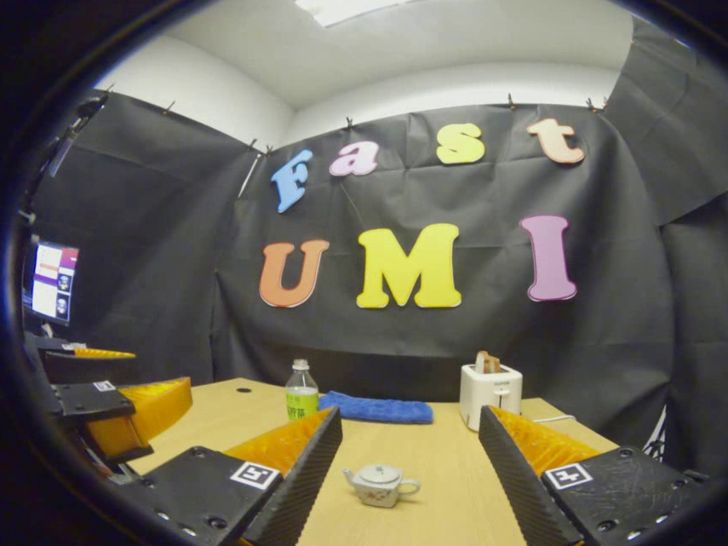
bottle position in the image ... (302, 392)
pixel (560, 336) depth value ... 27 inches.
